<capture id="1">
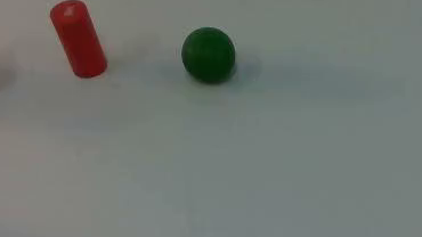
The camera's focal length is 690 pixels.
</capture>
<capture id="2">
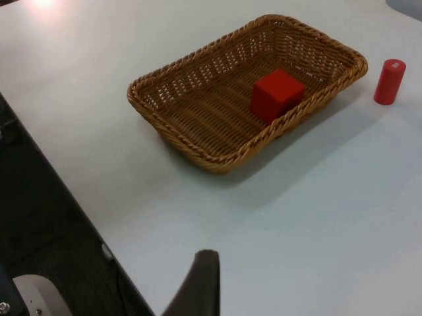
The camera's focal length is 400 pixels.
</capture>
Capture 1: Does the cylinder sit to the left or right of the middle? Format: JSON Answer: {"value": "left"}
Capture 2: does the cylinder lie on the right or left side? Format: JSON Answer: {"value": "right"}
